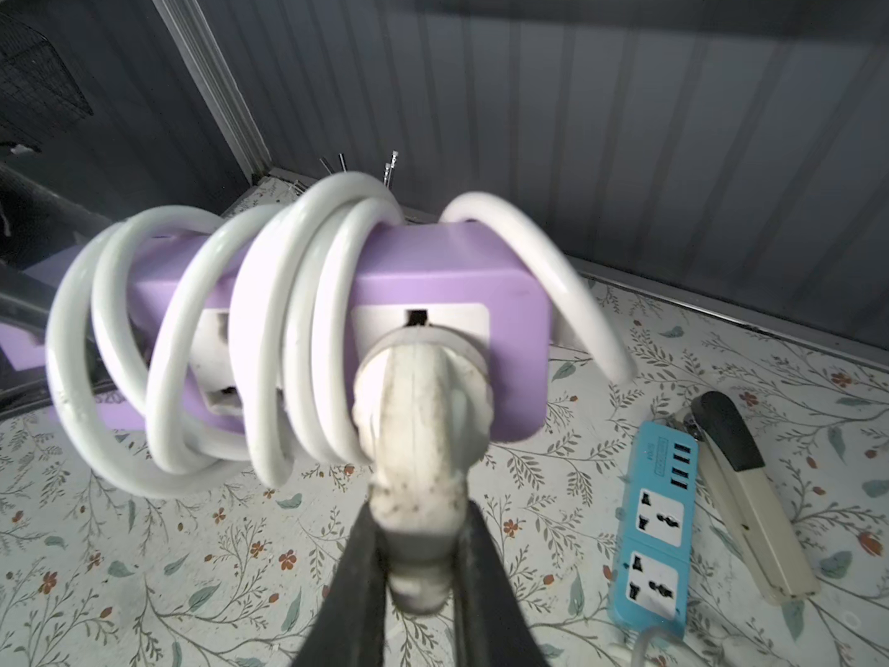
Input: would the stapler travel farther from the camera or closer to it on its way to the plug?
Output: closer
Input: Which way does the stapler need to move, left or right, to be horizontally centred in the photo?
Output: left
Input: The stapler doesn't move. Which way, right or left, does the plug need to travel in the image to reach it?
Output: right
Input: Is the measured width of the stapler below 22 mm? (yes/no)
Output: no
